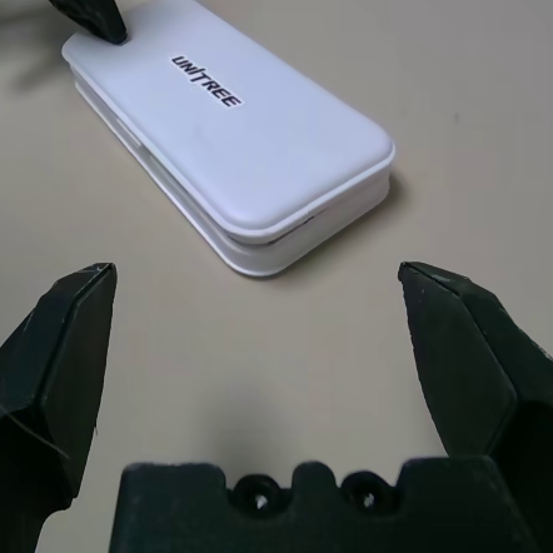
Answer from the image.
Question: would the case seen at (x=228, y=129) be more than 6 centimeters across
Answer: yes

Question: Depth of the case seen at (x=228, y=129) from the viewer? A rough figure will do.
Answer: about 0.22 meters

